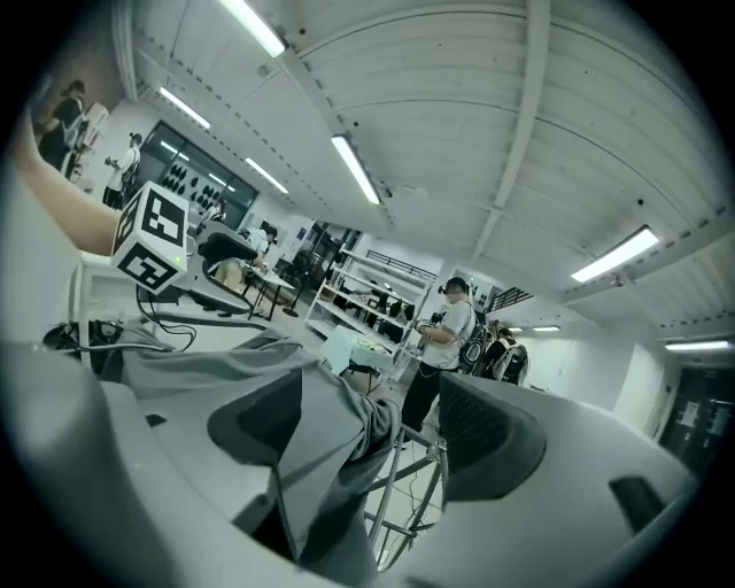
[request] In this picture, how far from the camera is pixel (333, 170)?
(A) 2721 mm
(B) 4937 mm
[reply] A
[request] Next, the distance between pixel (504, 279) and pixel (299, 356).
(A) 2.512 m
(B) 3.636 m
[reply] B
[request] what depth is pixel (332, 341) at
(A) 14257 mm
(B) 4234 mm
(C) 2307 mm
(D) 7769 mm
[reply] C
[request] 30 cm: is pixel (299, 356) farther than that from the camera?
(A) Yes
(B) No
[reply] A
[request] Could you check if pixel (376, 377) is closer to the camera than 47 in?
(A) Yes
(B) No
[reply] B
